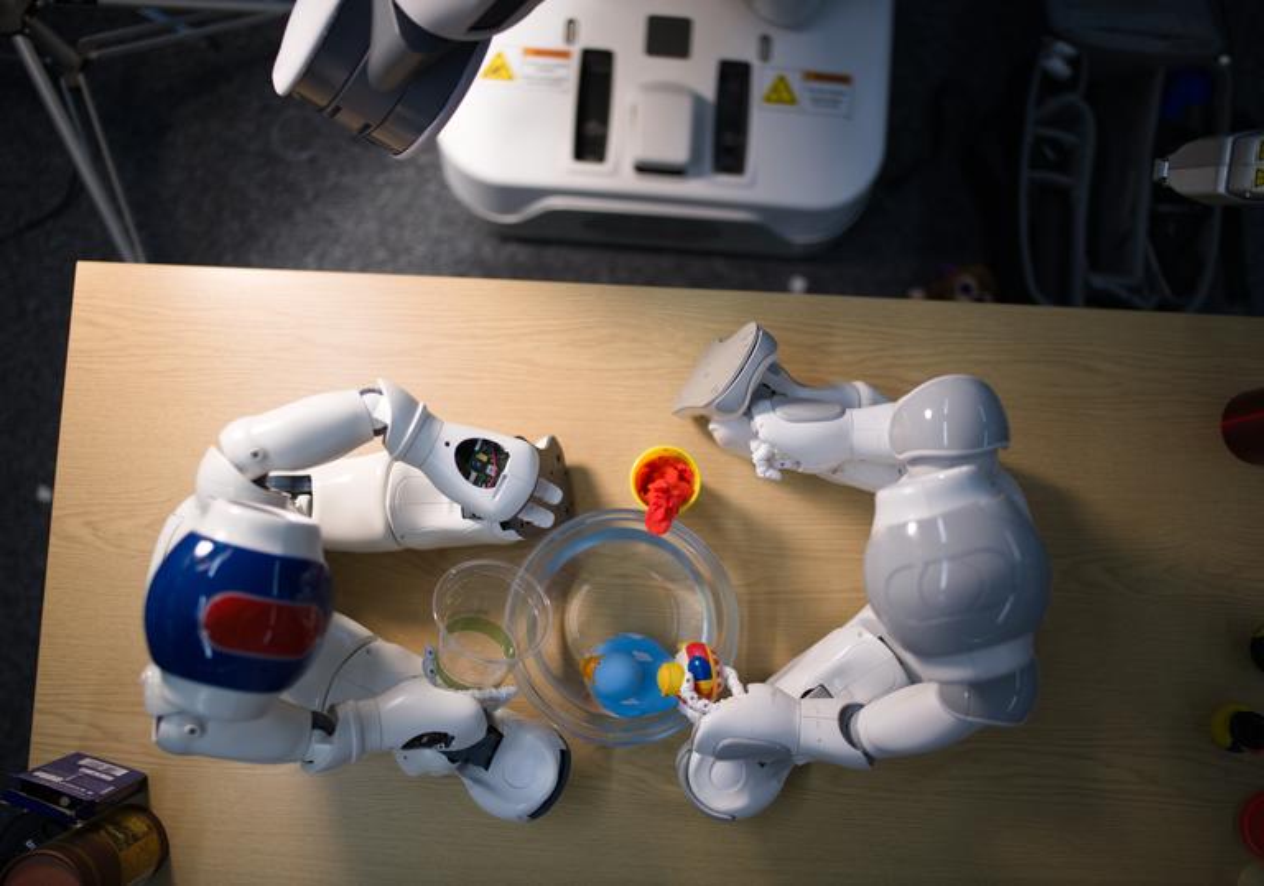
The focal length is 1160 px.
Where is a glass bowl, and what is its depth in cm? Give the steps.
Location: (621, 601)
Edge pixels: (555, 723), (675, 522)
Size in pixels = sqrt((675 - 555)**2 + (723 - 522)**2) = 234 px
Actual size ~ 20.8 cm
Distance from the camera = focal length * actual size / size in pixels = 1160 * 20.8 / 234 = 103.1 cm
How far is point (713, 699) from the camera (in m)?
0.96
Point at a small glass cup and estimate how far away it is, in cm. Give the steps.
Location: (487, 623)
Edge pixels: (460, 689), (511, 565)
Size in pixels = sqrt((511 - 460)**2 + (689 - 565)**2) = 134 px
Actual size ~ 11.9 cm
Distance from the camera = focal length * actual size / size in pixels = 1160 * 11.9 / 134 = 103.0 cm
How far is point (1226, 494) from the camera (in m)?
1.04
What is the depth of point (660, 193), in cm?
123.1
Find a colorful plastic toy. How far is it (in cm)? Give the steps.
Location: (627, 676)
Edge pixels: (601, 644), (660, 712)
Size in pixels = sqrt((660 - 601)**2 + (712 - 644)**2) = 90 px
Actual size ~ 7.7 cm
Distance from the camera = focal length * actual size / size in pixels = 1160 * 7.7 / 90 = 99.2 cm
